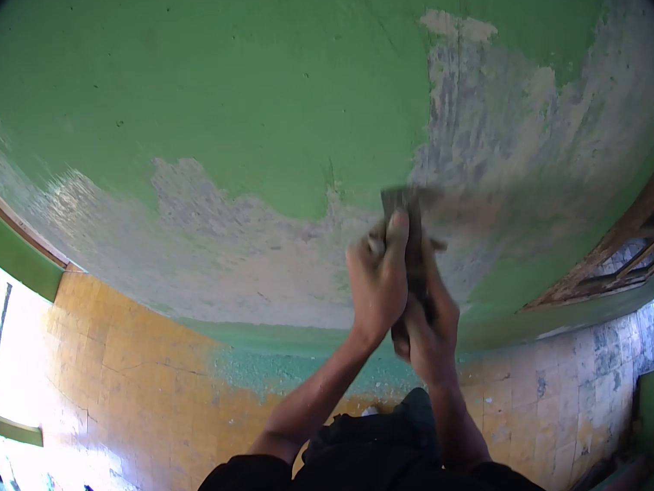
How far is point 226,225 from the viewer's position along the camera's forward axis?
0.33m

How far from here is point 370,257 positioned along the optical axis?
25.2cm

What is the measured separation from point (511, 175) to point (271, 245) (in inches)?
12.29

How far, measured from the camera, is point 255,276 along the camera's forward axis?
467mm

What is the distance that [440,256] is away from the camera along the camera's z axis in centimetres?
36.6

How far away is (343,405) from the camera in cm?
130.9

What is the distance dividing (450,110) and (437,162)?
5.7 cm

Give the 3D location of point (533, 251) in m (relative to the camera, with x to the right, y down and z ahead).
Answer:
(0.334, 0.008, 0.334)

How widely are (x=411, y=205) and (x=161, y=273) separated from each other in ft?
1.74

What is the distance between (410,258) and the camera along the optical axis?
10.67 inches

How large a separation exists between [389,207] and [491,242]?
183 millimetres

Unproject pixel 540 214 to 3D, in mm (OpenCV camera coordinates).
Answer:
(264, -40, 248)

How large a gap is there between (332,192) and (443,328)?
18.1 cm

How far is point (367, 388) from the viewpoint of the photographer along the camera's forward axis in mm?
1353

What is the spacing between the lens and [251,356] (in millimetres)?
1556

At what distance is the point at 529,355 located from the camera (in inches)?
48.24

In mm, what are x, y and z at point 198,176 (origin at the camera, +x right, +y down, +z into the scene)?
(-135, -73, 249)
